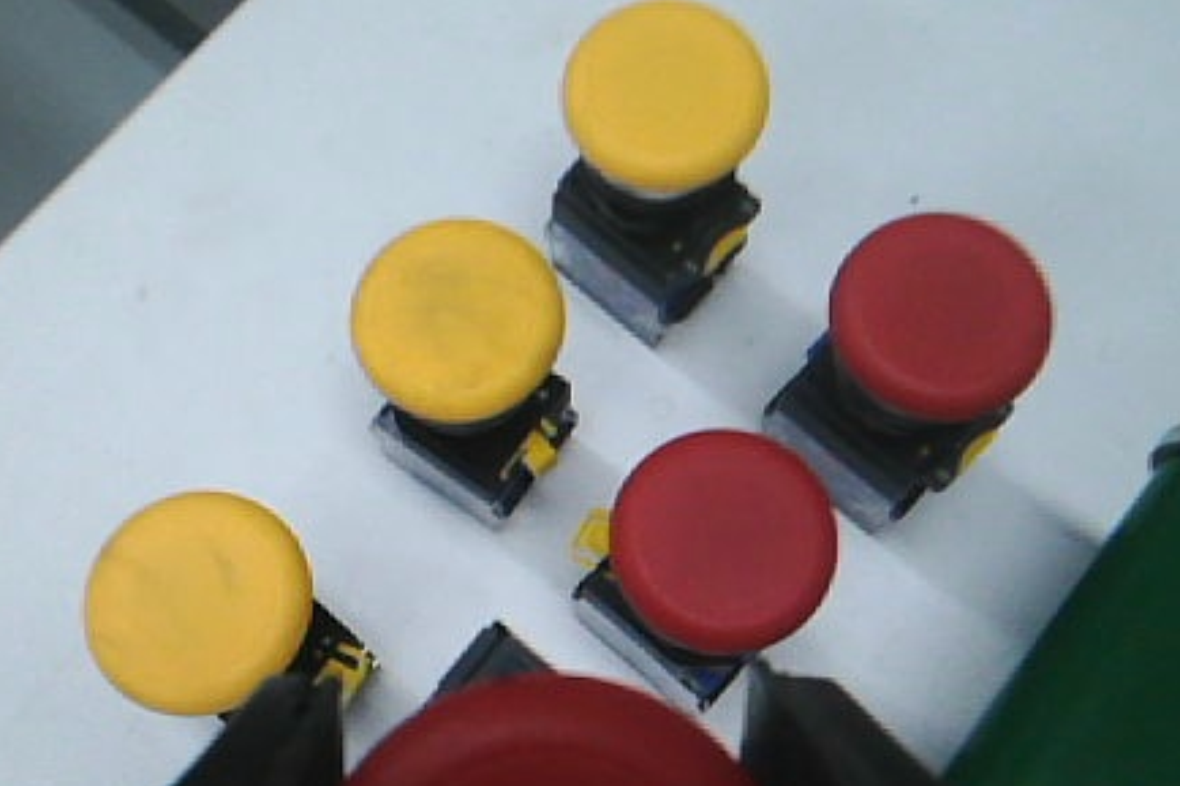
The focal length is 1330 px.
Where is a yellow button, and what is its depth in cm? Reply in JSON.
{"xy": [199, 586], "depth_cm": 22.3}
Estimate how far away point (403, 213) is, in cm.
32.5
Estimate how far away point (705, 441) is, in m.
0.225
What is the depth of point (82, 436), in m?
0.309
